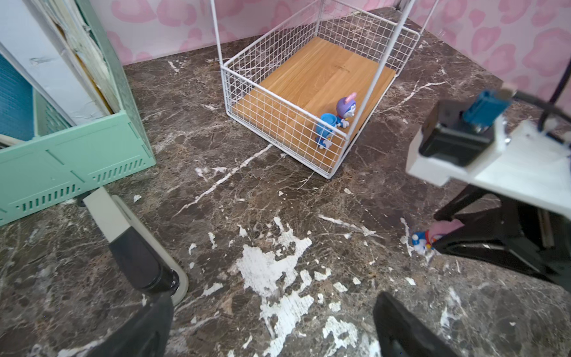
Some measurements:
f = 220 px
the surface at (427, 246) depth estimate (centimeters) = 24.3
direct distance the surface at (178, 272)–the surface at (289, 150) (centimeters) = 20.9
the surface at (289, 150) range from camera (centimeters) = 33.4
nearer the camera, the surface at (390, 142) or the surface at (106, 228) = surface at (106, 228)
